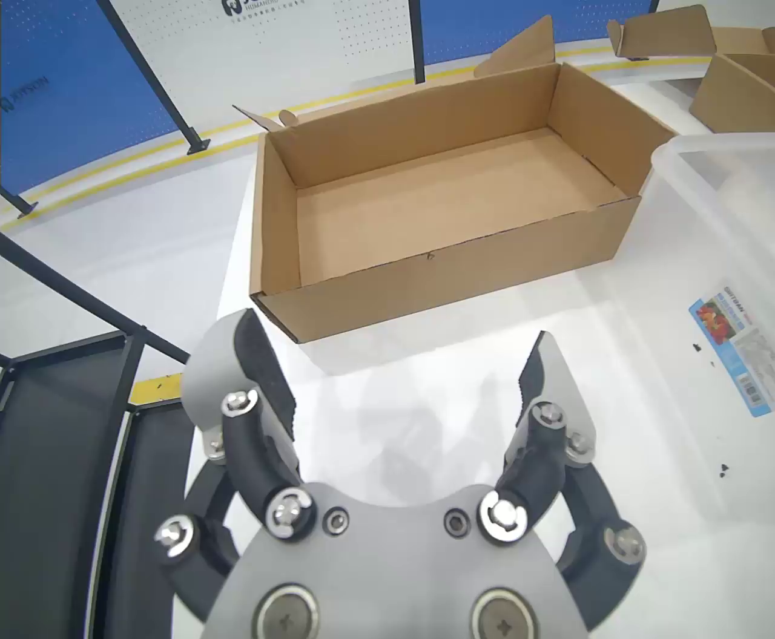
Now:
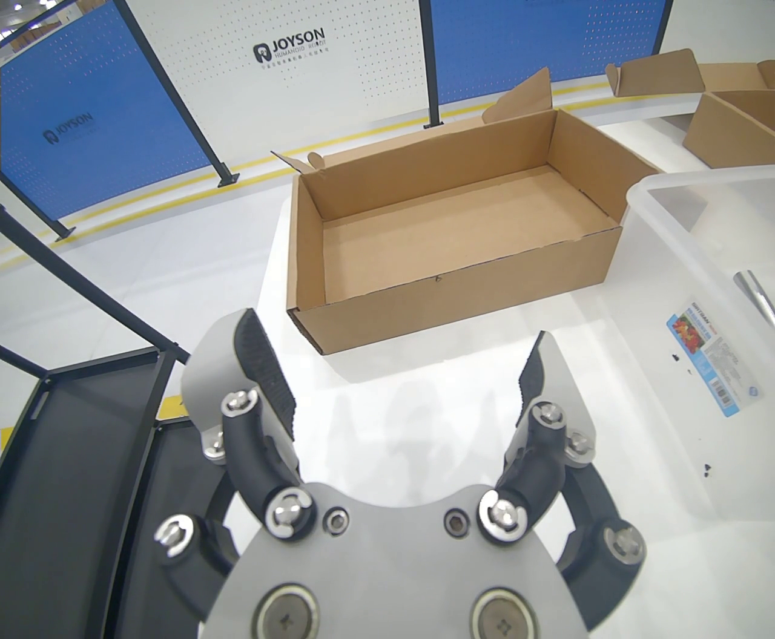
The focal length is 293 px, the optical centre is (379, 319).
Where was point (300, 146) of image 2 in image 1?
[276, 109]
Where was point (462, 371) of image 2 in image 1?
[457, 360]
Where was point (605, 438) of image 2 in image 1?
[609, 434]
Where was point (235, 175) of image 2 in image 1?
[205, 141]
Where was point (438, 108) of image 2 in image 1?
[423, 66]
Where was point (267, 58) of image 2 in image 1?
[237, 11]
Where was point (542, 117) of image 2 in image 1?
[544, 71]
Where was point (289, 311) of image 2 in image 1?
[253, 296]
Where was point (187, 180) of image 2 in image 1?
[154, 147]
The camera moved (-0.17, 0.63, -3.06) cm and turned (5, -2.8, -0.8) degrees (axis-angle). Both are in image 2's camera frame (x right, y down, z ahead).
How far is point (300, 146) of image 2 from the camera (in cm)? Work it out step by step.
Same point in image 1: (276, 109)
Lens distortion: too large to triangulate
Depth ~ 164.8 cm
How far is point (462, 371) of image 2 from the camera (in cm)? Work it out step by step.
Same point in image 1: (457, 360)
Lens distortion: small
With the camera's turn undone = (457, 360) rotated by (-5, 2.8, 0.8) degrees = (473, 388)
Disparity in y = 388 - 371 = 17 px
Pixels from centre = 388 - 319 = 69 px
Depth = (focal length * move down - pixels from centre * move ahead) / disparity = (293 * 0.63 - 69 * (-3.06)) / 17 = (184.59 - (-211.14)) / 17 = 395.73 / 17 = 23.3 cm
